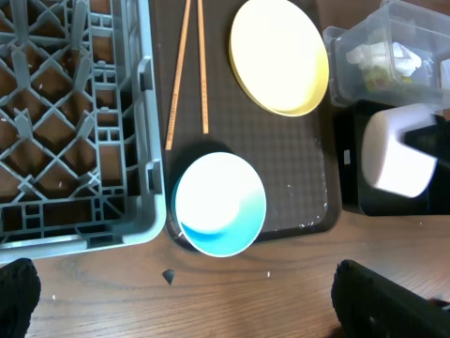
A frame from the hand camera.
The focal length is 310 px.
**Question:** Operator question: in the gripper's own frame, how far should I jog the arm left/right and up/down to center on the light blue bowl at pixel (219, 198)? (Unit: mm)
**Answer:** right: 50 millimeters and down: 137 millimeters

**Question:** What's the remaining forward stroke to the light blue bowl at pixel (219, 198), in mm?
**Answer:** 270 millimeters

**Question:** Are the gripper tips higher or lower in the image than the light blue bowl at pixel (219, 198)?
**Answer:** lower

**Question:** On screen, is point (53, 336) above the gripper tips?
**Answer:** no

